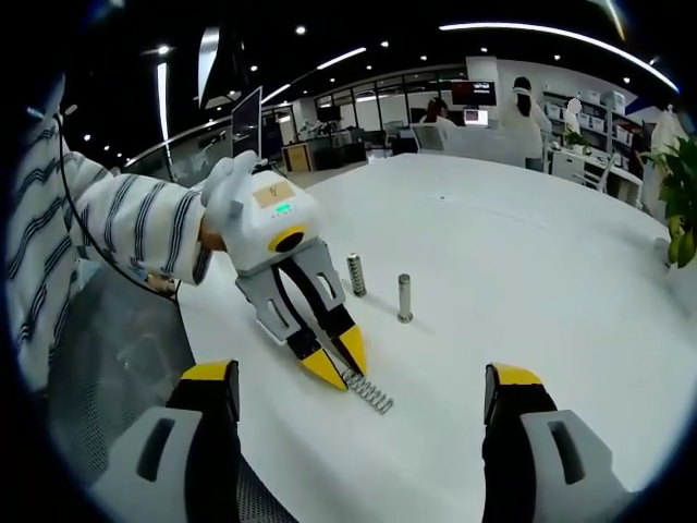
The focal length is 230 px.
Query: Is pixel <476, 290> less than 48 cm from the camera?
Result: Yes
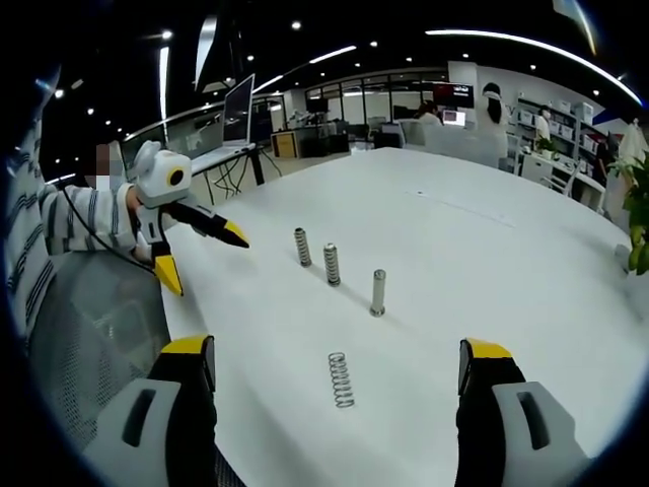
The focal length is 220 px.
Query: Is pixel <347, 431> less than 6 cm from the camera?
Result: No
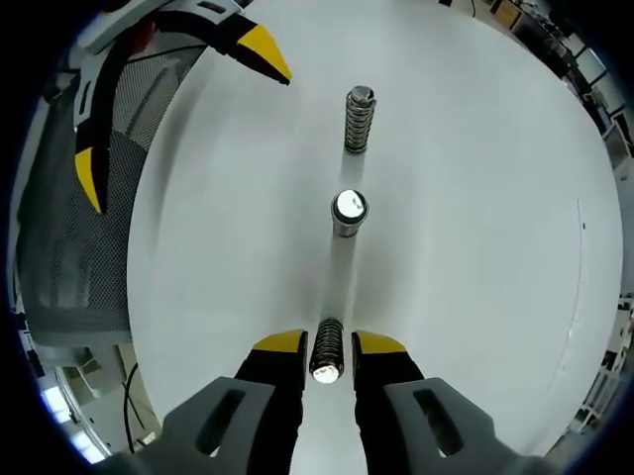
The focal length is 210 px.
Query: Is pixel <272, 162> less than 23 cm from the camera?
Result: Yes
